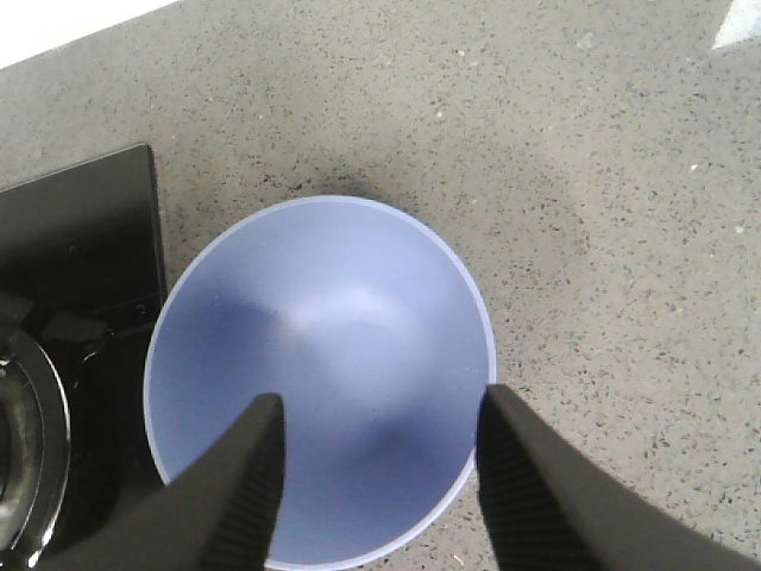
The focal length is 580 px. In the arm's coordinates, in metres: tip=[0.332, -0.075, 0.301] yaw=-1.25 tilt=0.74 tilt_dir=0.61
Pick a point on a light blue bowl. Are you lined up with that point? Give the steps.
Light blue bowl: at (328, 302)
Spot straight below the gripper: (473, 455)
Offset right in the image ≈ -0.074 m
Offset up in the image ≈ 0.082 m
Image right, in the arm's axes = (cos(yaw), sin(yaw)) = (cos(-1.25), sin(-1.25)) = (0.315, -0.949)
Image up, in the arm's axes = (-sin(yaw), cos(yaw)) = (0.949, 0.315)
Move = offset right * image right + offset up * image up = -0.074 * (0.315, -0.949) + 0.082 * (0.949, 0.315) = (0.055, 0.096) m
New position = tip + move = (0.332, -0.075) + (0.055, 0.096) = (0.387, 0.021) m
Length of the move = sqrt(0.055^2 + 0.096^2) = 0.111 m
Lined up (within 0.02 m)? 0.111 >= 0.02, so no
